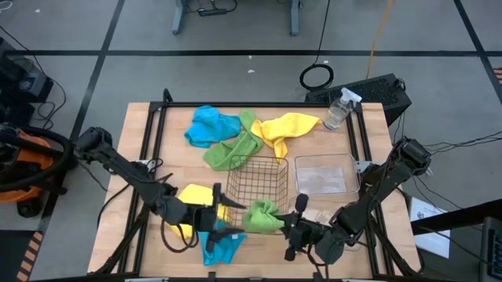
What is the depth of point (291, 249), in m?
0.691
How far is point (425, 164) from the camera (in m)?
0.653
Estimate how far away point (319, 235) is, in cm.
66.6
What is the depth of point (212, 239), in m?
0.656
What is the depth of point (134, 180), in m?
0.655
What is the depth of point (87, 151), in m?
0.676
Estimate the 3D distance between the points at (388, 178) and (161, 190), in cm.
58.9
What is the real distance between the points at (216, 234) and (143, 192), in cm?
22.3
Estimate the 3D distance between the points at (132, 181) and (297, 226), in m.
0.450
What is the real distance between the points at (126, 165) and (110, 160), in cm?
4.1
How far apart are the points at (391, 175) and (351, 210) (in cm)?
13.1
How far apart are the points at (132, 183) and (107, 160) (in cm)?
8.7
